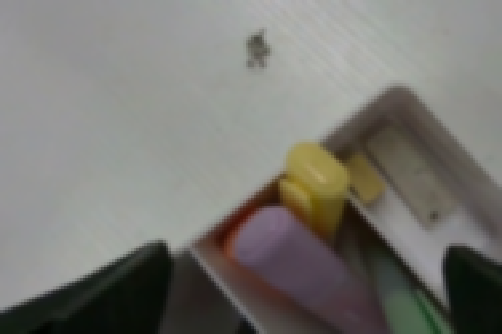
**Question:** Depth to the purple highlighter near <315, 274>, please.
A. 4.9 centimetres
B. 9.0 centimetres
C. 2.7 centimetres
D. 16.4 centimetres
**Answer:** D

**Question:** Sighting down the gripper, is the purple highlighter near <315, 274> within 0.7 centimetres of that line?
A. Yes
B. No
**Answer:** B

